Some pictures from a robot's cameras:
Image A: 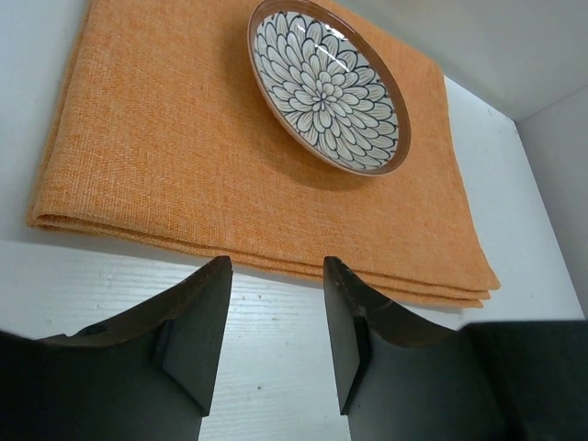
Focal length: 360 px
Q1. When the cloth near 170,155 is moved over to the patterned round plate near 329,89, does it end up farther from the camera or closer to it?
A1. farther

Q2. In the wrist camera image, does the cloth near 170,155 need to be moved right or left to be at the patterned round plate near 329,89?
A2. right

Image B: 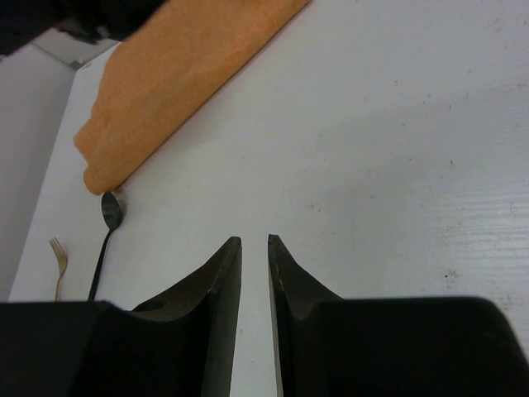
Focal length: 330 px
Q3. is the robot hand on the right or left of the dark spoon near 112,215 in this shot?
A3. right

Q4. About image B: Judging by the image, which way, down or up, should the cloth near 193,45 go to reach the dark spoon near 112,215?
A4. down

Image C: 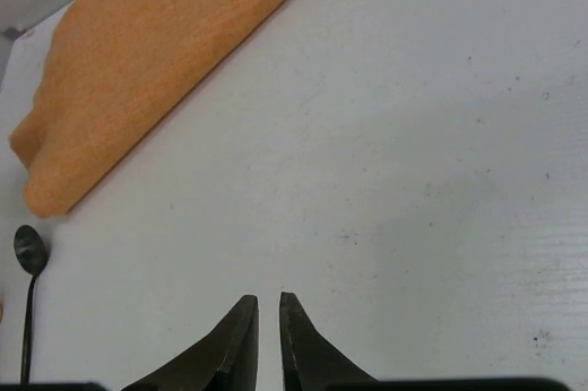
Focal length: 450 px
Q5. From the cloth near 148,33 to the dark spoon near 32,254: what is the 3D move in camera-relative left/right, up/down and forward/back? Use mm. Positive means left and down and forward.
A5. 126, 220, 20

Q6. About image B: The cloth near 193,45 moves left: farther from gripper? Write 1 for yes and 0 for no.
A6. 1

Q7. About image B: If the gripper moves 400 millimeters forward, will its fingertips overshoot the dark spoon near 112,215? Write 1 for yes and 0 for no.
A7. 1

